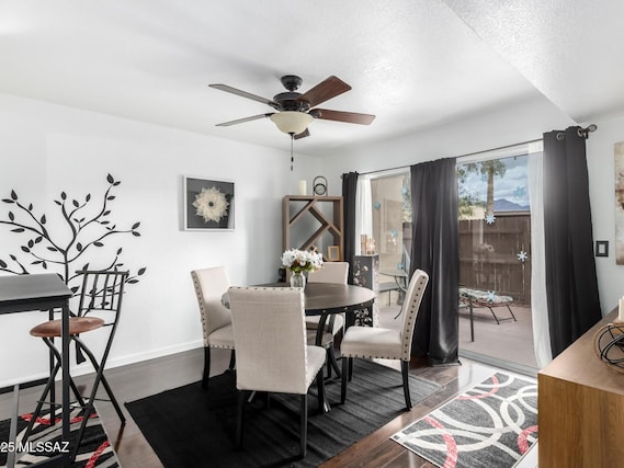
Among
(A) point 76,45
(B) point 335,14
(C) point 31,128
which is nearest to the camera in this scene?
(B) point 335,14

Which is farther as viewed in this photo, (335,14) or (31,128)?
(31,128)

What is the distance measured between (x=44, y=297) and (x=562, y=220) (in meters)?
3.39

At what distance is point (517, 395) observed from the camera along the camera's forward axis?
2.65m

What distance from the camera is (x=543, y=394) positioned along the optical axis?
4.63ft

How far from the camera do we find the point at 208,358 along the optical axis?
2996 millimetres

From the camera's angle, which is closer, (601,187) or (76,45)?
(76,45)

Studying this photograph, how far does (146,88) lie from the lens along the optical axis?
2.79m

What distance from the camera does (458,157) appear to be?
347 cm

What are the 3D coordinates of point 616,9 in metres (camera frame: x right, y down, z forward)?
(1.22, -0.90, 1.32)

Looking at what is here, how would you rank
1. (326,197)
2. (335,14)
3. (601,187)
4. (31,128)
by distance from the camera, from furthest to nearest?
1. (326,197)
2. (31,128)
3. (601,187)
4. (335,14)

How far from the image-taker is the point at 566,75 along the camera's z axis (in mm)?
1898

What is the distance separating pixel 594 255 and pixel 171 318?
4058 millimetres

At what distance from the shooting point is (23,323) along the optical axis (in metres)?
3.10

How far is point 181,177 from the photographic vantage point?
13.0 feet

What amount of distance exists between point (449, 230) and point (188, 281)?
2927 mm

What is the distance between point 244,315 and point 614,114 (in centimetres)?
302

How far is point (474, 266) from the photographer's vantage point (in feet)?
11.4

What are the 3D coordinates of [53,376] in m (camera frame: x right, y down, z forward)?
(-1.68, 0.93, 2.31)

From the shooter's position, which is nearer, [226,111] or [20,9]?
[20,9]

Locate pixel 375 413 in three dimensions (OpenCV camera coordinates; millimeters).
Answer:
(462, 1299, 2461)

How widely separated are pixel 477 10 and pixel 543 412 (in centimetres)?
169

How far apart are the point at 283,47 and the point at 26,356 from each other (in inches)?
132
